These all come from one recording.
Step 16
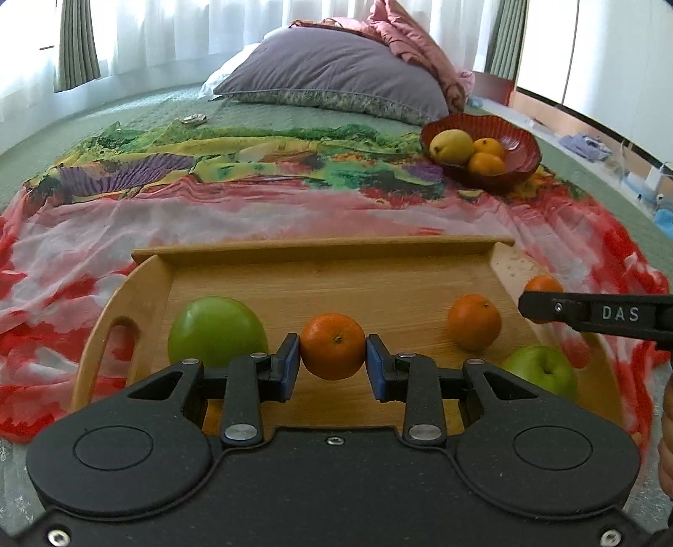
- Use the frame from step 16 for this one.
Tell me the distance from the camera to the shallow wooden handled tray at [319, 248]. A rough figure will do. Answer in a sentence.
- Measured from the camera, the shallow wooden handled tray at [319, 248] is 260 millimetres away.
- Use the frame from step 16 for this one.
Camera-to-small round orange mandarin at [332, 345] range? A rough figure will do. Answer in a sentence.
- From where the picture was taken, the small round orange mandarin at [332, 345] is about 135 millimetres away.
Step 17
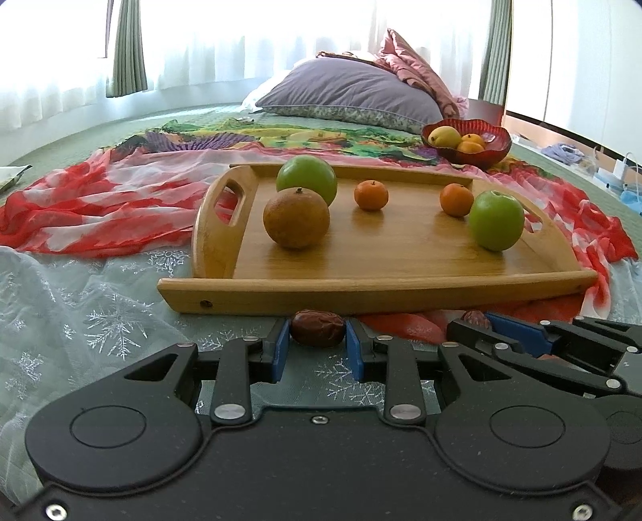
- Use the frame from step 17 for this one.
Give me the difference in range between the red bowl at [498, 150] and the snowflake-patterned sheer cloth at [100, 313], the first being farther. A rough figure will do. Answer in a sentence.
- Depth-wise, the red bowl at [498, 150] exceeds the snowflake-patterned sheer cloth at [100, 313] by 383 millimetres.
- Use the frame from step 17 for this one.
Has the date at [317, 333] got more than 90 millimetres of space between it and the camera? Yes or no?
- Yes.
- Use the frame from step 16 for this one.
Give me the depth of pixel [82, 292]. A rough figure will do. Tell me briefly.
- The z-distance from the camera to pixel [82, 292] is 210 millimetres.
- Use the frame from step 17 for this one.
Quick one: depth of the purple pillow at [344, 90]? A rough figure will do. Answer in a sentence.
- In camera coordinates, the purple pillow at [344, 90] has a depth of 897 millimetres.
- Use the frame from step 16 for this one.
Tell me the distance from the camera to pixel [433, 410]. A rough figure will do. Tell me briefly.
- The depth of pixel [433, 410] is 68 millimetres.
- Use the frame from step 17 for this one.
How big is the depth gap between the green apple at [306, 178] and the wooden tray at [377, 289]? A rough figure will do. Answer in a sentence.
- From the camera, the green apple at [306, 178] is more distant than the wooden tray at [377, 289] by 83 millimetres.
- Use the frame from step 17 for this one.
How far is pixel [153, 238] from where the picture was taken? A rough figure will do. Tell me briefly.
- Along the camera's viewing axis, pixel [153, 238] is 233 millimetres out.
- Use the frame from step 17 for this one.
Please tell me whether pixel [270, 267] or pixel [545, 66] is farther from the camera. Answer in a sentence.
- Of pixel [270, 267] and pixel [545, 66], the camera is farther from pixel [545, 66].
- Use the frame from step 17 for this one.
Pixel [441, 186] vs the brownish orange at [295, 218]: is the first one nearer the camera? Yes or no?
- No.
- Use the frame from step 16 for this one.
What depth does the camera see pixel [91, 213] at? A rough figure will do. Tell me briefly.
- Pixel [91, 213] is at a depth of 296 millimetres.
